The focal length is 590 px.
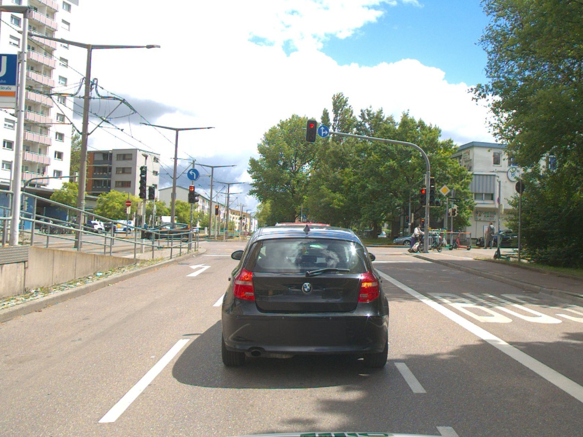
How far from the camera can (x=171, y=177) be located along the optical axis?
53296 millimetres

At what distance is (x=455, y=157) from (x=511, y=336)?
62297 mm

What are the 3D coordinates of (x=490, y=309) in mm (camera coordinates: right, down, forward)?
(3567, 1550, 10403)

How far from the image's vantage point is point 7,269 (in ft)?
32.2

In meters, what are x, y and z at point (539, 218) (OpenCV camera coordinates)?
(9.09, 0.01, 21.18)

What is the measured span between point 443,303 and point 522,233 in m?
12.3

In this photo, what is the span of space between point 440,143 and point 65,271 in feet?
157

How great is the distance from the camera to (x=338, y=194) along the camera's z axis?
2525 inches

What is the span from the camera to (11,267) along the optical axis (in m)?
9.99

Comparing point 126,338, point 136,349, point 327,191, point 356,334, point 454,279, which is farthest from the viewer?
point 327,191

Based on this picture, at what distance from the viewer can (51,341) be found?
24.1 feet

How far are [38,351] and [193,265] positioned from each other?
513 inches

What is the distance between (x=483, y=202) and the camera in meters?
61.8

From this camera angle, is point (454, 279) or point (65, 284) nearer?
point (65, 284)

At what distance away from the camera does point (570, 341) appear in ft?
24.8

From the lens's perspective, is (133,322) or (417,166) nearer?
(133,322)

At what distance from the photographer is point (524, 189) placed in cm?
2331

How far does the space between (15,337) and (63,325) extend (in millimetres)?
843

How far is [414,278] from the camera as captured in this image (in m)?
16.2

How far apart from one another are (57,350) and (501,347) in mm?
5217

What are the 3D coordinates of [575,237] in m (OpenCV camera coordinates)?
(9.95, 0.64, 20.25)

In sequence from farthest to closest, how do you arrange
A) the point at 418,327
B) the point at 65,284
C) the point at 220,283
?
the point at 220,283
the point at 65,284
the point at 418,327
